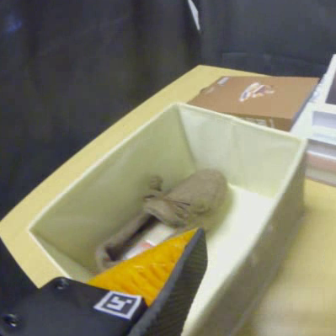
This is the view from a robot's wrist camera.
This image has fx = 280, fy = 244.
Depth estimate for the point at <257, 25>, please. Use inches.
approximately 31.2 in
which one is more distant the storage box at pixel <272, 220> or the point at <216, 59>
the point at <216, 59>
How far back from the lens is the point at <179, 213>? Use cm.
approximately 34.5 cm
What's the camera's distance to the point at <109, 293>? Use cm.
approximately 9.1 cm
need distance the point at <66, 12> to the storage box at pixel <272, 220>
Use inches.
approximately 29.4 in
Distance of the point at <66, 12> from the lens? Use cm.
approximately 60.6 cm
